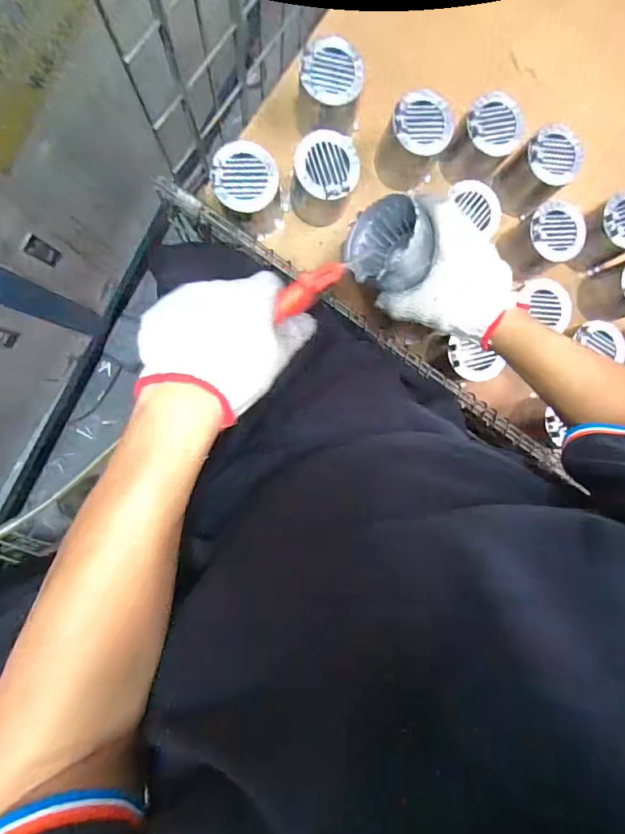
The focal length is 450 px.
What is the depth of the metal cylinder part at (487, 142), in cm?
69.0
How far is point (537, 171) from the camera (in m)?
0.674
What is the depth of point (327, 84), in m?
0.593
